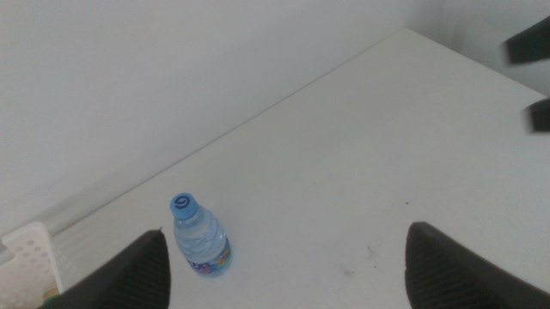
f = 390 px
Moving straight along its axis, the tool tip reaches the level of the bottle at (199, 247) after 34 centimeters.
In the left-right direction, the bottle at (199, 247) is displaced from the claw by 10 centimeters to the left.
